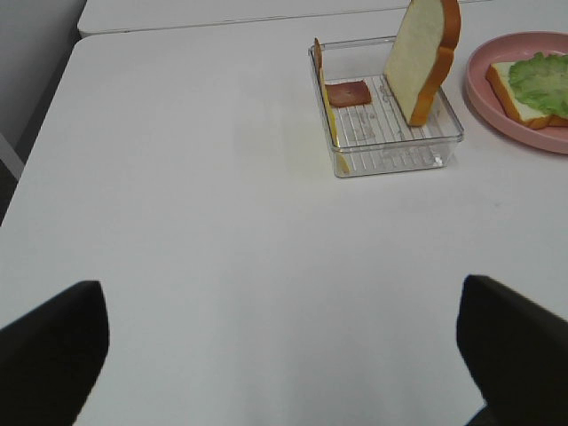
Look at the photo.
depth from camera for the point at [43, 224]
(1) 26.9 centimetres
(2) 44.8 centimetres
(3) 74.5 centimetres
2
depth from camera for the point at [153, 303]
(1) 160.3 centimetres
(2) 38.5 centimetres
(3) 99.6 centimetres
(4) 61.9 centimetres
2
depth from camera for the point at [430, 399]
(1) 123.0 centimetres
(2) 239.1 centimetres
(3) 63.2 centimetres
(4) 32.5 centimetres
4
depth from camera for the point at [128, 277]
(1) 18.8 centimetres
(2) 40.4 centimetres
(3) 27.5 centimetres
2
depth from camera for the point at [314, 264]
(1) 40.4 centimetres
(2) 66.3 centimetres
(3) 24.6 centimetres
1
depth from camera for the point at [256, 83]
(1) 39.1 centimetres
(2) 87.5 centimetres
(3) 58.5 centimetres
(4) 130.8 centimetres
3
